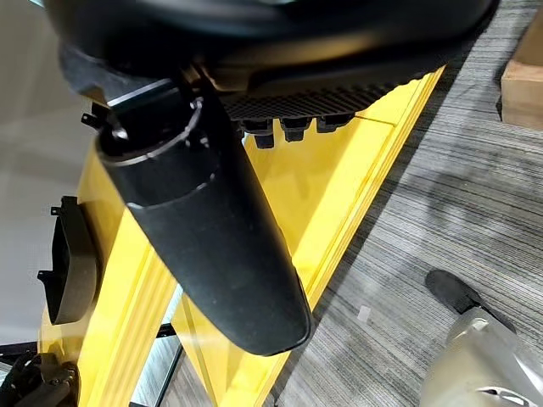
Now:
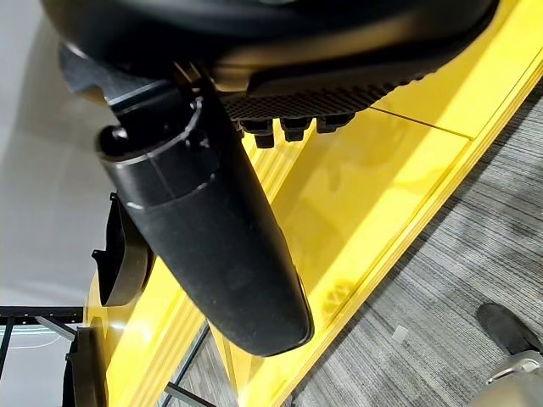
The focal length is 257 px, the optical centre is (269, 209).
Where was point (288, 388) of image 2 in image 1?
[266, 388]
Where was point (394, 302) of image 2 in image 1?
[355, 284]
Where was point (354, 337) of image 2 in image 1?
[324, 326]
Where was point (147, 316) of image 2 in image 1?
[102, 329]
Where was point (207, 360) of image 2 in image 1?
[184, 381]
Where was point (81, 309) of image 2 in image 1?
[34, 343]
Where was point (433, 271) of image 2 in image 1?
[384, 250]
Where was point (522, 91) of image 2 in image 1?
[431, 80]
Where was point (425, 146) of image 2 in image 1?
[359, 135]
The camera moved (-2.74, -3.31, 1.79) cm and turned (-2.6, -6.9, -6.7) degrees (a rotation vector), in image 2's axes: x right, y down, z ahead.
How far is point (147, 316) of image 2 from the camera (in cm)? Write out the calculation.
In image 1: (102, 329)
Lens distortion: small
Corrected for the turn = (102, 329) rotated by (2.6, 6.9, 6.7) degrees = (135, 291)
Parallax in y = 291 − 316 = -25 px
Pixels from centre = 291 − 209 = 82 px
Depth = (focal length × move down − pixels from centre × move ahead) / parallax = (257 × (-3.31) − 82 × 1.79) / (-25) = (-850.67 − 146.78) / (-25) = -997.45 / (-25) = 39.9 cm
